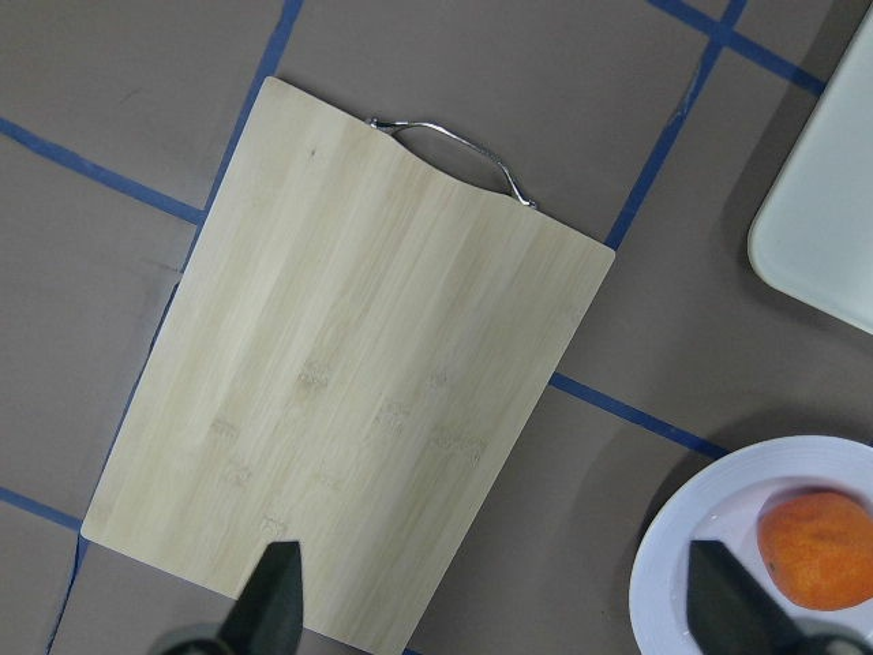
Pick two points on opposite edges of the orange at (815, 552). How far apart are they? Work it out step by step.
Physical size: about 7.3 cm
Opposite edges: (815, 493), (815, 609)
Size in pixels = 609 - 493 = 116 px
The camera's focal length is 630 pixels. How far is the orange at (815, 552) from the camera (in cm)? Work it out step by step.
Distance = focal length * physical size / size in pixels = 630 * 7.3 / 116 = 39.6 cm
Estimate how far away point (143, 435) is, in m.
0.422
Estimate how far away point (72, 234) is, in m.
0.402
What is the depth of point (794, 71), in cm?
39.1
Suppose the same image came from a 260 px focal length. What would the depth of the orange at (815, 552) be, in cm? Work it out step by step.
Distance = focal length * physical size / size in pixels = 260 * 7.3 / 116 = 16.4 cm
